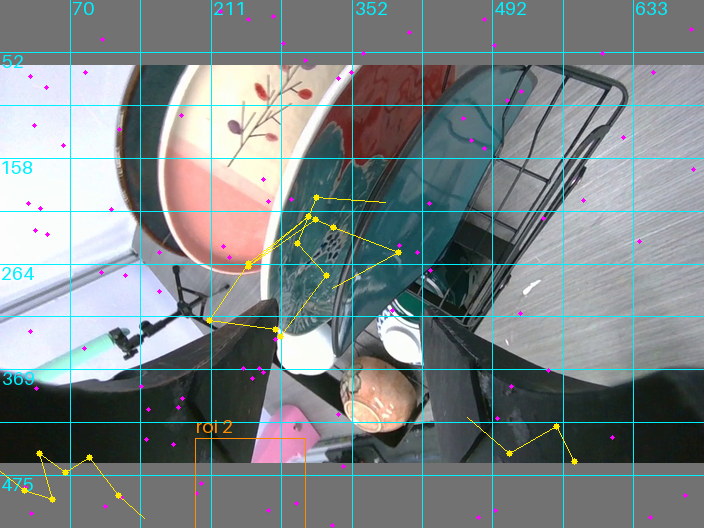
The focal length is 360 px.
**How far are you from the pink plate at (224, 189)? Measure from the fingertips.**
Approximately 14.1 cm

